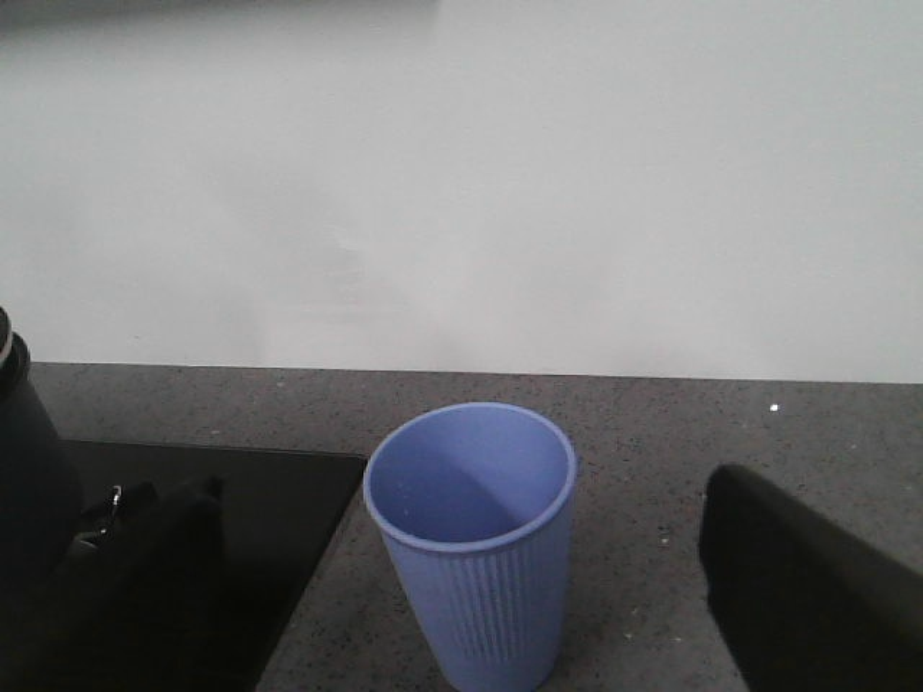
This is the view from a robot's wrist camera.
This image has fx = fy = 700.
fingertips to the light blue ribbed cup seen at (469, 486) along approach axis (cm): 17.7
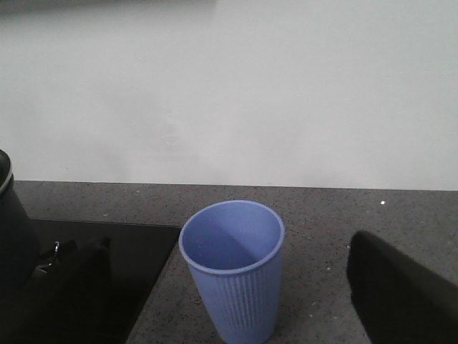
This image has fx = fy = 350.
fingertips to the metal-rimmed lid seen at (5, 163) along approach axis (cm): 20.7
